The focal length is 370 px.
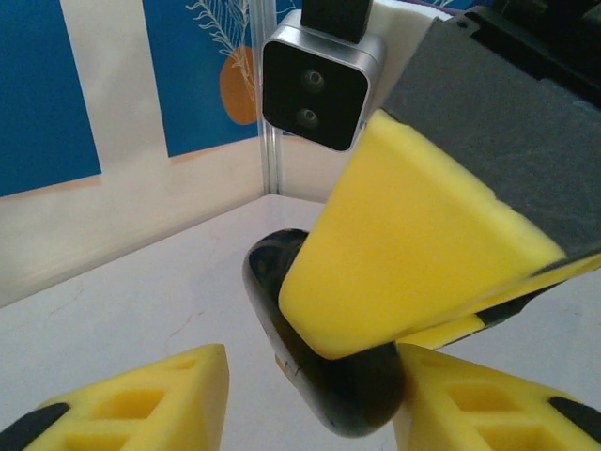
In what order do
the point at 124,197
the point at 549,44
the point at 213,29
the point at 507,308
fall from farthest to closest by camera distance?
the point at 213,29, the point at 124,197, the point at 507,308, the point at 549,44

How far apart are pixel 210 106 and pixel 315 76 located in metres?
0.644

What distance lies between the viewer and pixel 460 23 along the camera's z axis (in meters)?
0.080

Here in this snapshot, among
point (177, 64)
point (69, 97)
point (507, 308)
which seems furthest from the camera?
point (177, 64)

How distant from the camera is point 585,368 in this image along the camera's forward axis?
0.337 meters

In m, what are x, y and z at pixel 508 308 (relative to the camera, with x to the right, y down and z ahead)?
(0.070, 0.028, 0.124)

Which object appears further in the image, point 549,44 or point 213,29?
point 213,29

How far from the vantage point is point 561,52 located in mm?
83

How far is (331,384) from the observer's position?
0.070m

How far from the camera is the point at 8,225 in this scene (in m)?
0.478

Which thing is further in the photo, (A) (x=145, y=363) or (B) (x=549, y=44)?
(A) (x=145, y=363)

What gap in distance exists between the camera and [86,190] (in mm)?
554

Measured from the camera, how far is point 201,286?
1.620ft

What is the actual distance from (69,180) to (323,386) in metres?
0.580

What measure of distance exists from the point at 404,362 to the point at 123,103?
62.6cm

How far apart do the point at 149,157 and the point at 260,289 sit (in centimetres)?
62.1

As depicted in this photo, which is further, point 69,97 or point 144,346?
point 69,97

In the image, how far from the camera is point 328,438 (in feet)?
0.922

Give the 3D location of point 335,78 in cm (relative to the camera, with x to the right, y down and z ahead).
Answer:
(1.2, -5.1, 12.8)

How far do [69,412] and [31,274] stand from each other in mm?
559

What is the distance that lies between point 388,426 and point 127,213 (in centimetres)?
51.5

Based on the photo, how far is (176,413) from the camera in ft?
0.206

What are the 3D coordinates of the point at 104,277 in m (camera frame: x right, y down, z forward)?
(-0.280, 0.075, 0.522)
